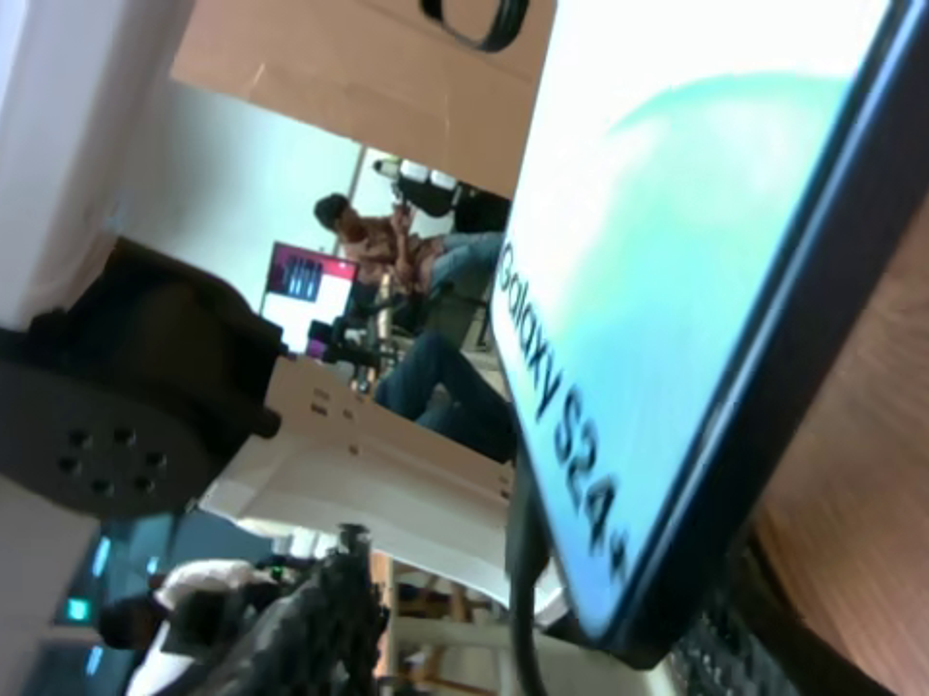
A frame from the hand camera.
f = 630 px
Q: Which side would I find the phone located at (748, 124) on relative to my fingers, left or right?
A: Right
